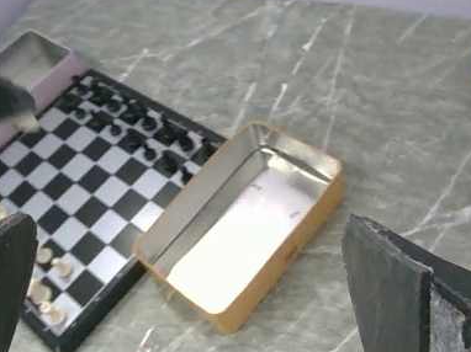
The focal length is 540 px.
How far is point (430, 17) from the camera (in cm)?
66.1
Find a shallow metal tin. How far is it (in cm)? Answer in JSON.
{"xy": [218, 248], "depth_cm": 53.6}
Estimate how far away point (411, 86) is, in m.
0.604
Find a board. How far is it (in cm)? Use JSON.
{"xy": [91, 174], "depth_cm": 61.7}
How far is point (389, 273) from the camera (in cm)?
11.2
